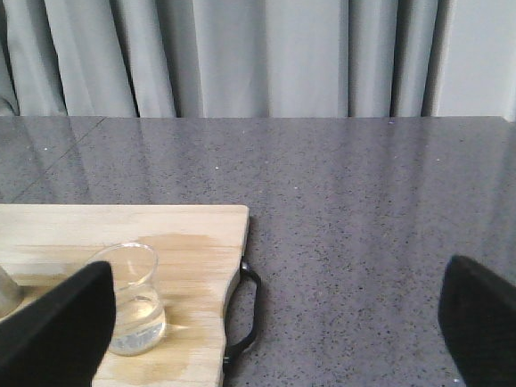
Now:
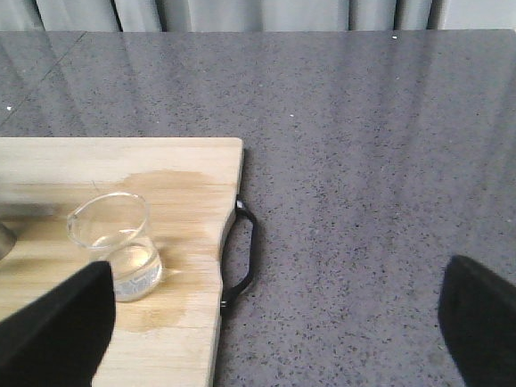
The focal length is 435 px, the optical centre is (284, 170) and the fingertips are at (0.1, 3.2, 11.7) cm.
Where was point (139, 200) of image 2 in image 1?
[149, 250]
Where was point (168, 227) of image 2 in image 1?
[174, 286]
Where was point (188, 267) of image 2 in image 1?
[192, 323]
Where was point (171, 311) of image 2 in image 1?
[173, 365]
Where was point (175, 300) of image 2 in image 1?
[177, 355]
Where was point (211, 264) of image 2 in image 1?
[215, 320]
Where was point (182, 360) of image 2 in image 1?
out of view
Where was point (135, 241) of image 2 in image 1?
[142, 295]
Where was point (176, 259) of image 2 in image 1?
[181, 315]
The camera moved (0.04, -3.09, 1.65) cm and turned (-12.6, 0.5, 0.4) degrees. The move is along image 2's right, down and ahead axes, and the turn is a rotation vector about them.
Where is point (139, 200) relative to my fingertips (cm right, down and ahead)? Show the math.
In image 1: (149, 250)
Lens distortion: small
Without the rotation = (149, 250) rotated by (12.6, -0.5, -0.4) degrees = (147, 154)
Disparity in y = 154 - 200 = -46 px
Pixels from centre = 154 - 170 = -16 px
Depth = (focal length · move down - pixels from centre · move ahead) / disparity = (435 · (-3.09) - (-16) · 1.65) / (-46) = (-1344.15 - (-26.4)) / (-46) = -1317.75 / (-46) = 28.6 cm
Right of the camera = (x - centre x) · depth / focal length = (139 - 284) · 28.6 / 435 = -9.5 cm
Down from the camera = (y - centre y) · depth / focal length = (200 - 170) · 28.6 / 435 = 2.0 cm
Offset = (right, down, depth) - fingertips = (-9.5, 2.0, 28.6) - (0.1, 3.2, 11.7) = (-9.6, -1.2, 16.9) cm
Between the fingers? no
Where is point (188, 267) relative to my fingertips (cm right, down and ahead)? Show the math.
In image 1: (192, 323)
Lens distortion: small
Without the rotation = (192, 323) rotated by (12.6, -0.5, -0.4) degrees = (193, 222)
Disparity in y = 222 - 267 = -45 px
Pixels from centre = 222 - 170 = 52 px
Depth = (focal length · move down - pixels from centre · move ahead) / disparity = (435 · (-3.09) - 52 · 1.65) / (-45) = (-1344.15 - 85.8) / (-45) = -1429.95 / (-45) = 31.8 cm
Right of the camera = (x - centre x) · depth / focal length = (188 - 284) · 31.8 / 435 = -7.0 cm
Down from the camera = (y - centre y) · depth / focal length = (267 - 170) · 31.8 / 435 = 7.1 cm
Offset = (right, down, depth) - fingertips = (-7.0, 7.1, 31.8) - (0.1, 3.2, 11.7) = (-7.1, 3.9, 20.1) cm
Between the fingers? no
